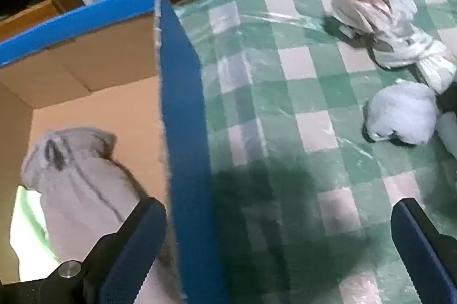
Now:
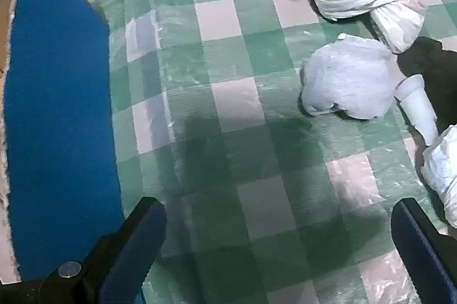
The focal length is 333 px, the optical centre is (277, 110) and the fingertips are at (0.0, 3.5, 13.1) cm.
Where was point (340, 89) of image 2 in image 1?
[398, 120]
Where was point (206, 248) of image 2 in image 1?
[293, 241]
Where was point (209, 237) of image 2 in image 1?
[295, 233]
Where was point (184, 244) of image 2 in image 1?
[273, 239]
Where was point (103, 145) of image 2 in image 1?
[201, 158]
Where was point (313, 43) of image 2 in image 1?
[372, 85]
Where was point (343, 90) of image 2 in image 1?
[400, 121]
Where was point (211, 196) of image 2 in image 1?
[297, 201]
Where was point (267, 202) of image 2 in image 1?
[339, 207]
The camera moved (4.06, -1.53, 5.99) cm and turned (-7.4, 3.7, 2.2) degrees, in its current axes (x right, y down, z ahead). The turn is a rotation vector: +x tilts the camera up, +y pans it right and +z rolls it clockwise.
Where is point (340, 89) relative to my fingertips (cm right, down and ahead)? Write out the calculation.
Match in image 1: (398, 120)
Lens distortion: too large to triangulate
Estimated depth ≈ 18.7 cm
Right of the camera = (x - centre x) × depth / focal length = (340 - 277) × 18.7 / 333 = 3.5 cm
Down from the camera = (y - centre y) × depth / focal length = (89 - 110) × 18.7 / 333 = -1.2 cm
From the fingertips = (right, down, depth) - fingertips = (3.5, -1.2, 18.7) - (0.0, 3.5, 13.1) = (3.5, -4.7, 5.6) cm
Between the fingers? no
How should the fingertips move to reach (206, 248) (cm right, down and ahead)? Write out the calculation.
Match in image 1: (293, 241)
Lens distortion: too large to triangulate
Estimated depth ≈ 18.3 cm
Right of the camera ≈ -4.2 cm
Down from the camera ≈ 8.2 cm
From the fingertips = (right, down, depth) - fingertips = (-4.2, 8.2, 18.3) - (0.0, 3.5, 13.1) = (-4.2, 4.7, 5.2) cm
Between the fingers? no
